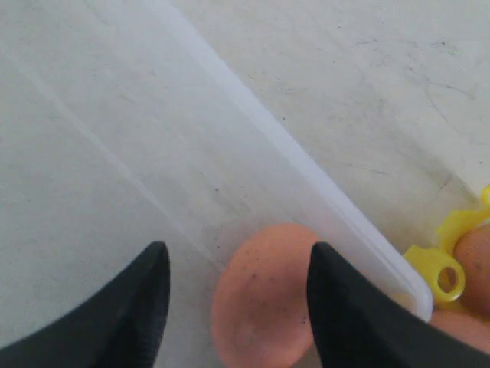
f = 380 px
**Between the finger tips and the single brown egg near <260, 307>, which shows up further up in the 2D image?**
The finger tips are further up in the 2D image.

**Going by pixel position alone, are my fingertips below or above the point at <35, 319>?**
The fingertips appear above the point at <35, 319> in the shot.

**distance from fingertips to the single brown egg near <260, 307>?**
The gap is 0.017 m.

